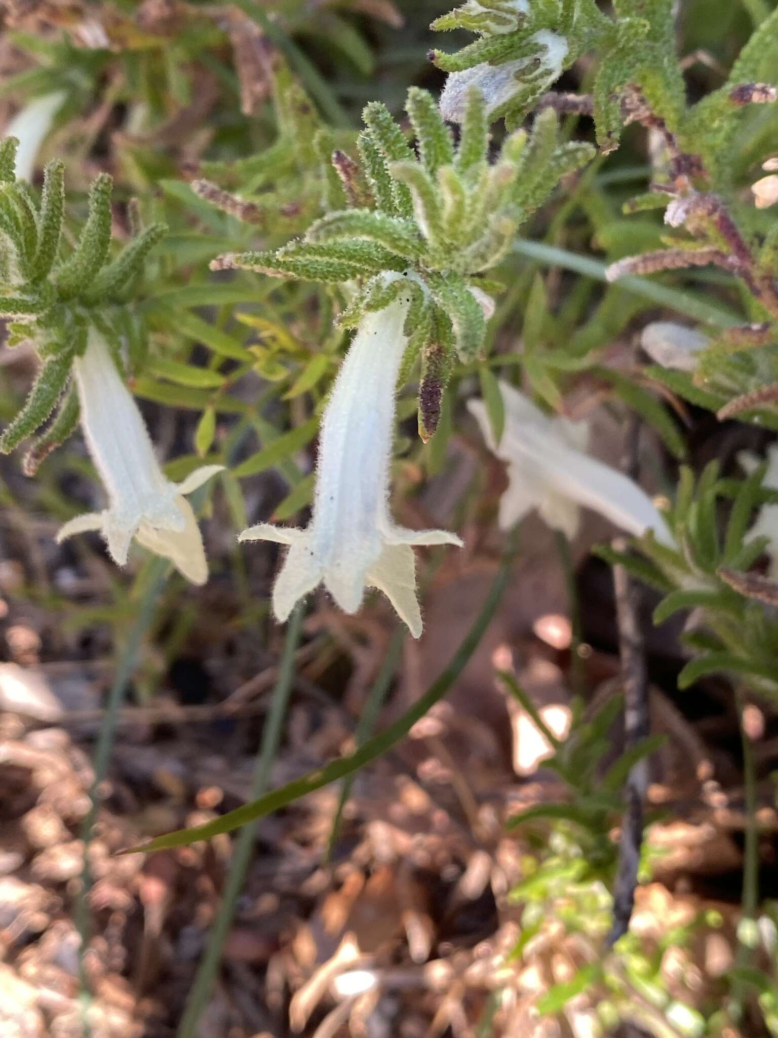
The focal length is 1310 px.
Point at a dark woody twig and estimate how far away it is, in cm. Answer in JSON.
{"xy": [632, 721], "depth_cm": 11.9}
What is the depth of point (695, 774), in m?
0.139
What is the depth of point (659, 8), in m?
0.093
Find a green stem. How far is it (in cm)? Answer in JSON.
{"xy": [105, 748], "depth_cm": 13.3}
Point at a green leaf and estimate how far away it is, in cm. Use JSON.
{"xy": [360, 753], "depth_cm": 10.4}
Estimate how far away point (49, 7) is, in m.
0.134
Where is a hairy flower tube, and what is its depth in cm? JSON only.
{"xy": [355, 487], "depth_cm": 8.8}
